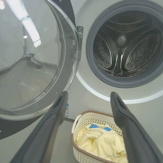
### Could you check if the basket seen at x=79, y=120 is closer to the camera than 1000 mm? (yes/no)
yes

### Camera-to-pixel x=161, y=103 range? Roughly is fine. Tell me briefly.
Along the camera's viewing axis, pixel x=161, y=103 is 475 mm out.

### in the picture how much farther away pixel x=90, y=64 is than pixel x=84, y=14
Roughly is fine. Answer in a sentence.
Taking pixel x=84, y=14 as the reference, pixel x=90, y=64 is farther away by 80 mm.

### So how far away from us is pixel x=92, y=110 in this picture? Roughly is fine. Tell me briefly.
Pixel x=92, y=110 is at a depth of 600 mm.

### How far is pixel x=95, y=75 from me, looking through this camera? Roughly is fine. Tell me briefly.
Pixel x=95, y=75 has a depth from the camera of 531 mm.

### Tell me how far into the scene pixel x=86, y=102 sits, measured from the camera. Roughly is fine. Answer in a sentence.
The distance from the camera to pixel x=86, y=102 comes out to 591 mm.

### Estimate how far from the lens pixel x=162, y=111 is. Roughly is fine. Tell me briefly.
In camera coordinates, pixel x=162, y=111 has a depth of 492 mm.

